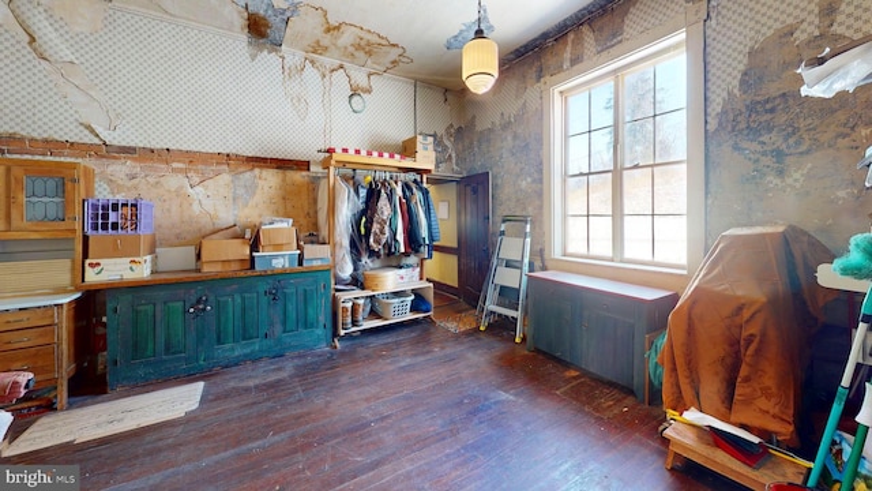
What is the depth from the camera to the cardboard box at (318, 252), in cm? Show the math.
Opposite edges: (302, 253), (330, 253)
True size across the line of sight ≈ 29.1 cm
Apparent size = 330 − 302 = 28 px
Focal length ≈ 340 px
Distance from the camera = focal length × true size ÷ apparent size = 340 × 29.1 ÷ 28 = 353.4 cm
